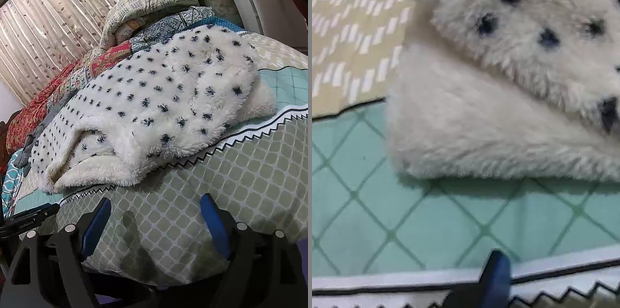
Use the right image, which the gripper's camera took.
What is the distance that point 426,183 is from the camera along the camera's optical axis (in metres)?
0.14

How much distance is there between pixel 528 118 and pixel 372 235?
0.08m

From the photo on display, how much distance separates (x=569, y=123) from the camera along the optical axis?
0.11 meters

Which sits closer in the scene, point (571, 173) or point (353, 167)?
point (571, 173)

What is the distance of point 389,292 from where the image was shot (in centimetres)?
12.5

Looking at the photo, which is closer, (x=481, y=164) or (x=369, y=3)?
(x=481, y=164)

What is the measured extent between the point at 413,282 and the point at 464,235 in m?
0.03

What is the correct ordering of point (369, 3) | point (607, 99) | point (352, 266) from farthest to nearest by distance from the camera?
point (369, 3) > point (352, 266) > point (607, 99)

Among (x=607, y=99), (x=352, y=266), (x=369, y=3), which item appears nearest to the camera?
(x=607, y=99)

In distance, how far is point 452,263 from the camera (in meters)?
0.12

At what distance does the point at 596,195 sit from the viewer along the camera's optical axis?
0.12m

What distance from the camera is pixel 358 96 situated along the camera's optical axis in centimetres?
17.6

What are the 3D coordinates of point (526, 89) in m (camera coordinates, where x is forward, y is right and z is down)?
(0.113, 0.019, -0.021)

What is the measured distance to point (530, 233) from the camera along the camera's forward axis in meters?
0.12

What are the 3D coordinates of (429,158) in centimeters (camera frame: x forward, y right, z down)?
(12.3, -1.3, 0.2)

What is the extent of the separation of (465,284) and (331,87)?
0.417 ft

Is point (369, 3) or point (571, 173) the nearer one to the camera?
point (571, 173)

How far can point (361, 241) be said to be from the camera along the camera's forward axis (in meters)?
0.14

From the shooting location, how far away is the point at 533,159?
0.11 metres

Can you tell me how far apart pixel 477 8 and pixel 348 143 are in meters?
0.09

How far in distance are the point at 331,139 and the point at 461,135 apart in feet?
0.27

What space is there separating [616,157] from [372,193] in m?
0.10

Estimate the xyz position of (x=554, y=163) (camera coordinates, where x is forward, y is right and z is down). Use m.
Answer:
(0.112, 0.028, 0.003)
